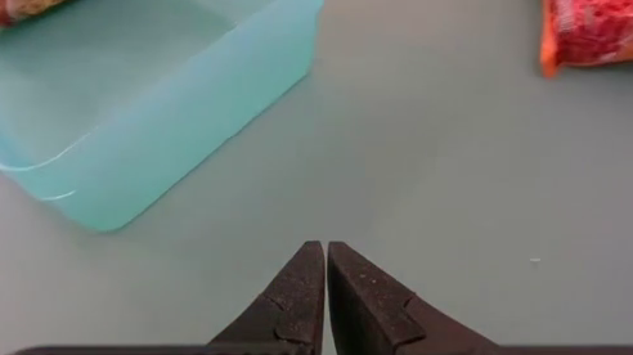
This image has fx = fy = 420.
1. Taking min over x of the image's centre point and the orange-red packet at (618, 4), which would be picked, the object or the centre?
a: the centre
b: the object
a
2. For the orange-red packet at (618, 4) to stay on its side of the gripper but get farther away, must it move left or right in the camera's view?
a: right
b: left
a
